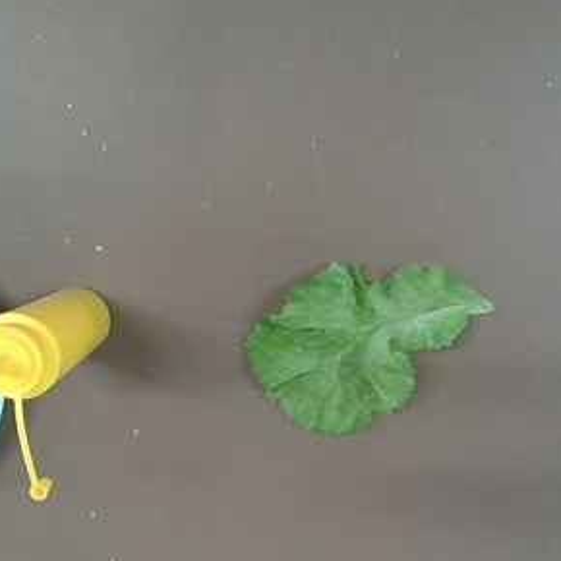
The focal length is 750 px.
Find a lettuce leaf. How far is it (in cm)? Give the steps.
Location: (329, 358)
Endpoints: (285, 410), (428, 266)
Span in the image = sqrt((428 - 285)^2 + (410 - 266)^2) = 203 px
Physical span: about 14.4 cm
Depth = focal length * physical span / span in the image = 750 * 14.4 / 203 = 53.2 cm
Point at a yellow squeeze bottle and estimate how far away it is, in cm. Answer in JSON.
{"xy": [24, 349], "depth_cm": 38.6}
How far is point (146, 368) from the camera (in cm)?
54.5
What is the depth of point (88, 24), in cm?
48.6
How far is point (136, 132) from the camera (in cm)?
50.3
